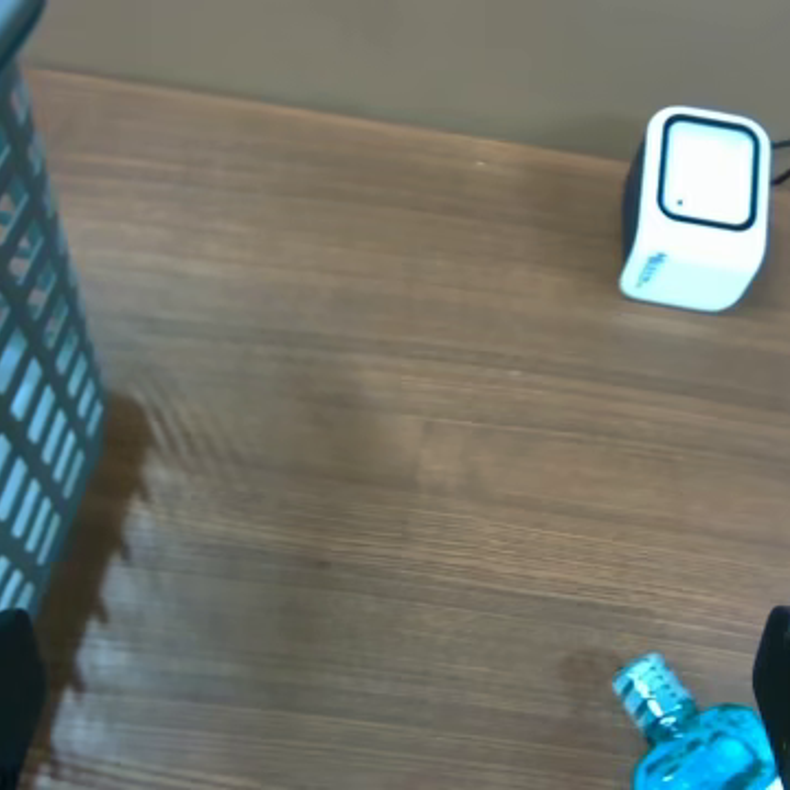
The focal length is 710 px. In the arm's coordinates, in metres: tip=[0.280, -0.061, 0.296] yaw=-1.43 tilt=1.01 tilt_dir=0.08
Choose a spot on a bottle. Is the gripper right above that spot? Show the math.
Bottle: pixel (712, 749)
Spot straight below the gripper: (345, 779)
Gap right in the picture ~ 0.177 m
Gap up in the picture ~ 0.012 m
Picture right, in the arm's axes = (cos(yaw), sin(yaw)) = (cos(-1.43), sin(-1.43)) = (0.140, -0.990)
Picture up, in the arm's axes = (-sin(yaw), cos(yaw)) = (0.990, 0.140)
Move = gap right * picture right + gap up * picture up = 0.177 * (0.140, -0.990) + 0.012 * (0.990, 0.140) = (0.037, -0.174) m
Target = tip + move = (0.280, -0.061) + (0.037, -0.174) = (0.317, -0.235) m
Distance to move = sqrt(0.037**2 + (-0.174)**2) = 0.178 m
Lined up (within 0.02 m)? 0.178 >= 0.02, so no
